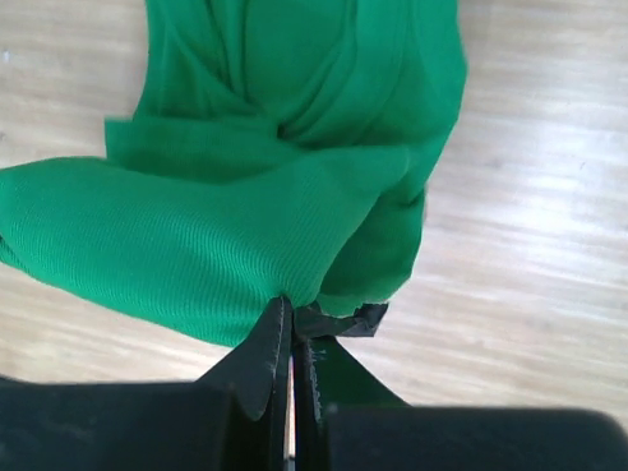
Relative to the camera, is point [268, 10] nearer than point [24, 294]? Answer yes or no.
Yes.
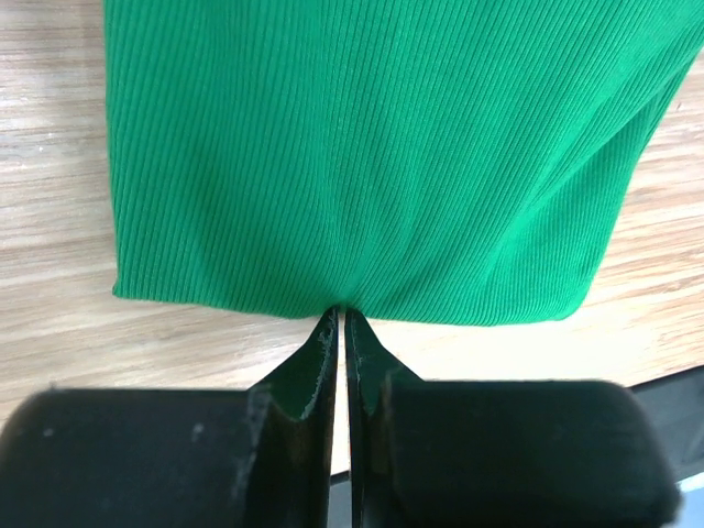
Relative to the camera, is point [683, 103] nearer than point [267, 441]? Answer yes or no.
No.
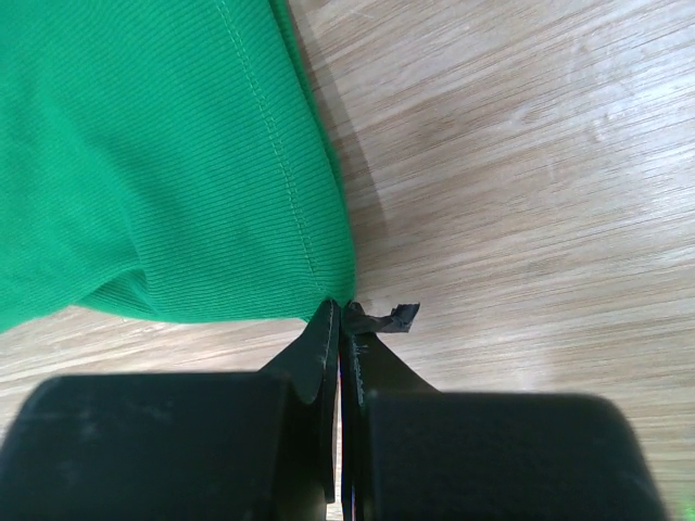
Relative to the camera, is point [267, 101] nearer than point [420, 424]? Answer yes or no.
No.
